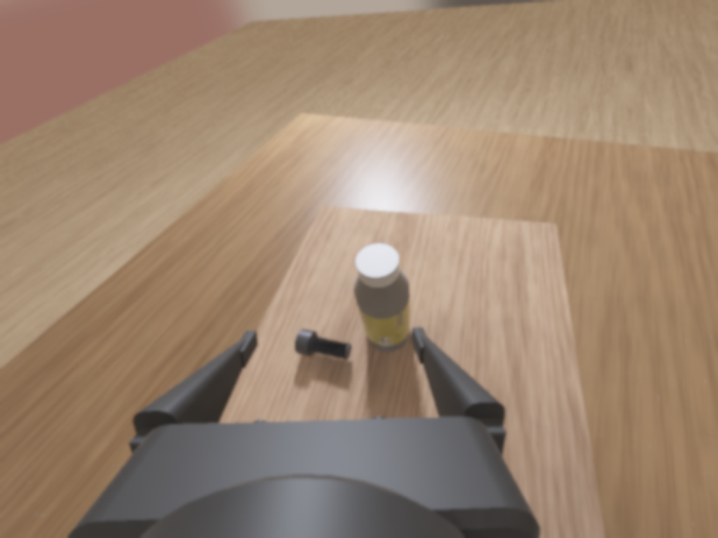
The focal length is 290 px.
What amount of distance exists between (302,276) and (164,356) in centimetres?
16.9

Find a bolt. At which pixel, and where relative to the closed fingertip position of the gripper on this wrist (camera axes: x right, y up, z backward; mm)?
(320, 345), offset (-24, -36, -116)

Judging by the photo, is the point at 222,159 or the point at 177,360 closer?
the point at 177,360

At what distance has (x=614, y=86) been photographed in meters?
1.84

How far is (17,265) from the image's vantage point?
5.251ft

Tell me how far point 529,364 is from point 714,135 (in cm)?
211.5

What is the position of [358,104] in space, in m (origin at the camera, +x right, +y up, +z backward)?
(-0.005, 1.271, -2.233)

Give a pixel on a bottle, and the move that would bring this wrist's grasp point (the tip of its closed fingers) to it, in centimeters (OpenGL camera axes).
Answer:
(383,297), offset (3.1, 1.6, -5.3)

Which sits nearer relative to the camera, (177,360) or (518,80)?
(177,360)

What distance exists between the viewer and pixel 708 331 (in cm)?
24.9

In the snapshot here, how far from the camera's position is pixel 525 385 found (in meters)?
0.24

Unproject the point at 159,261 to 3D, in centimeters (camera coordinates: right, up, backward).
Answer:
(-28.3, 1.1, -40.9)

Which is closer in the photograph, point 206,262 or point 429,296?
point 429,296

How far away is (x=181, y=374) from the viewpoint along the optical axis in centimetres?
29.7

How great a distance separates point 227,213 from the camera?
17.91 inches

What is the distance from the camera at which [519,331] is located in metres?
0.27

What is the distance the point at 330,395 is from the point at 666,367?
281mm

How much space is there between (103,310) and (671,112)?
2540 millimetres

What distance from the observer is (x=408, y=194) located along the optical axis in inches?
16.54
